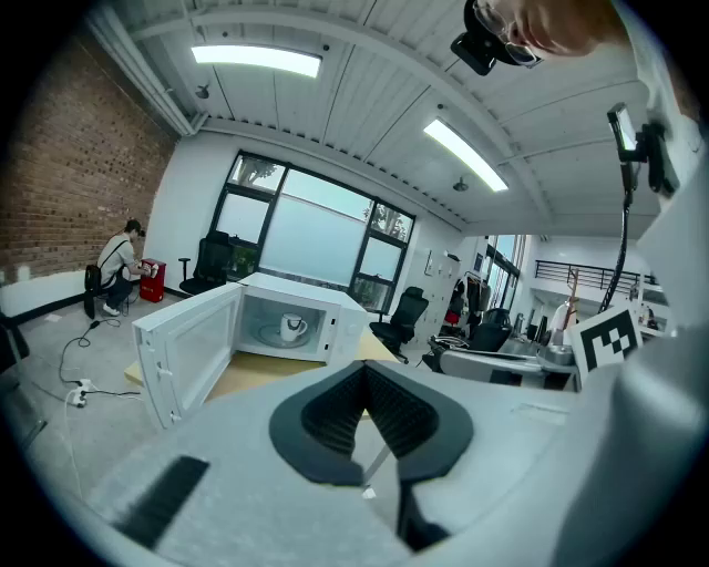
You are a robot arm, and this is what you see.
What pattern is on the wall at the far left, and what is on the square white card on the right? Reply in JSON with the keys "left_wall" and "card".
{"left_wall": "brick", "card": "black and white square marker pattern"}

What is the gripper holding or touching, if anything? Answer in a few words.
Nothing, it's empty.

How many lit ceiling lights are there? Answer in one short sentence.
There are two lit ceiling lights.

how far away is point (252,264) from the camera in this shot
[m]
2.50 metres

